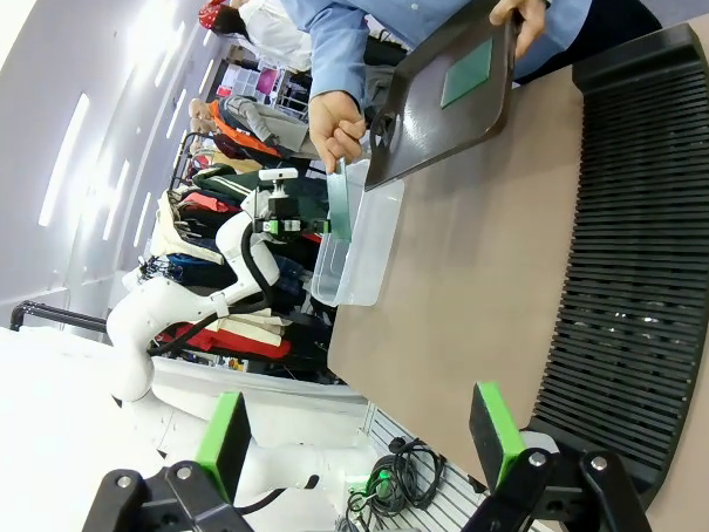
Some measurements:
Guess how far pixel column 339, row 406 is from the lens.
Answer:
It's 2.20 m away.
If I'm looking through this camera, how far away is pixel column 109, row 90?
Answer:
Estimated at 3.54 m.
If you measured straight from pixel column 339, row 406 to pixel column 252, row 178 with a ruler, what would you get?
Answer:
1.27 m
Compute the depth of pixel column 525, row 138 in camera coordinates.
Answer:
Roughly 0.58 m.
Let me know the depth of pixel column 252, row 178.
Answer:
The camera is 1.97 m from pixel column 252, row 178.
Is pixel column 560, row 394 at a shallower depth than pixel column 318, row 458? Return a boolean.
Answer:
True
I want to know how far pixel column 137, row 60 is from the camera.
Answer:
4.10 m or so.
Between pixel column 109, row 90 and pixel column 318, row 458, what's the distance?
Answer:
Roughly 4.20 m.
